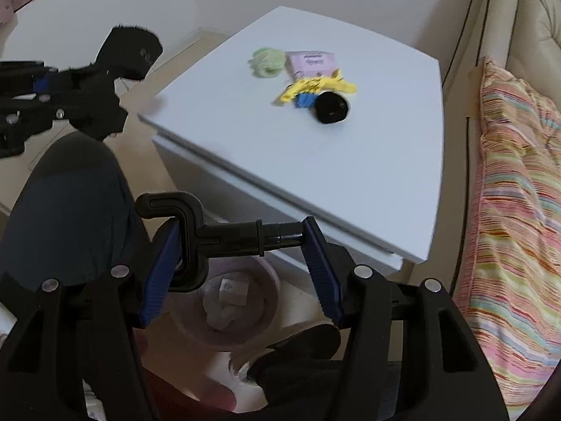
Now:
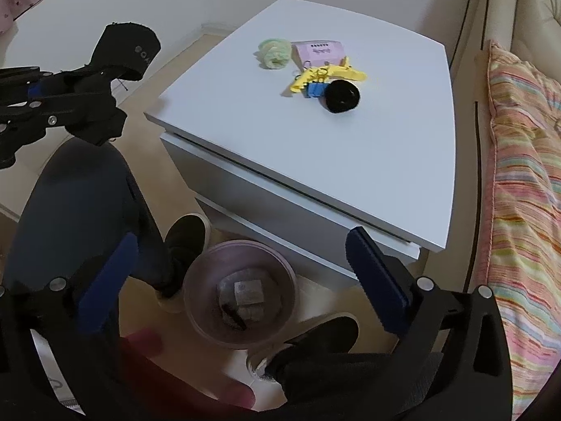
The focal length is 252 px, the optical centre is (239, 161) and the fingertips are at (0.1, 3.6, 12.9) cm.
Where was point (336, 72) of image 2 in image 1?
[328, 83]
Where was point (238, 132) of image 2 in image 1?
[226, 138]
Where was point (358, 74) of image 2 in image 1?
[349, 86]
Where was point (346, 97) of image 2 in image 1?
[335, 109]
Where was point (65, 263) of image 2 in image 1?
[54, 257]
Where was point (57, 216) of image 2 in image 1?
[49, 211]
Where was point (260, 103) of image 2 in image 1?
[251, 111]
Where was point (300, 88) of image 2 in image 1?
[291, 98]
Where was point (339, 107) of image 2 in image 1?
[328, 118]
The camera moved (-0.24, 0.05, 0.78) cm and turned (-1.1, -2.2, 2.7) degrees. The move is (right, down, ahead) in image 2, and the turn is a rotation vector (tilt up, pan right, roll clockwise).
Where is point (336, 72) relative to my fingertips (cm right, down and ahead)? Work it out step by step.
Same point in image 1: (328, 83)
Lens distortion: too large to triangulate
Depth by eye ≈ 25.7 cm
Right of the camera ≈ 11.0 cm
Down from the camera ≈ -10.1 cm
Offset = (right, down, depth) − fingertips = (11.0, -10.1, 25.7) − (0.1, 3.6, 12.9) = (10.9, -13.7, 12.8) cm
Would the fingertips close on that exact spot? no
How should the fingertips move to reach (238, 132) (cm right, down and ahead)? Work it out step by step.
Same point in image 1: (226, 138)
Lens distortion: small
Corrected for the turn = (226, 138) rotated by (1.1, 2.2, -2.7) degrees = (234, 134)
Disparity in x = 234 − 238 = -4 px, too small to triangulate
Depth by eye ≈ 24.8 cm
Right of the camera = (x − centre x) × depth / focal length = (238 − 239) × 24.8 / 252 = -0.1 cm
Down from the camera = (y − centre y) × depth / focal length = (132 − 161) × 24.8 / 252 = -2.9 cm
Offset = (right, down, depth) − fingertips = (-0.1, -2.9, 24.8) − (0.1, 3.6, 12.9) = (-0.2, -6.5, 11.9) cm
Would the fingertips close on that exact spot? no
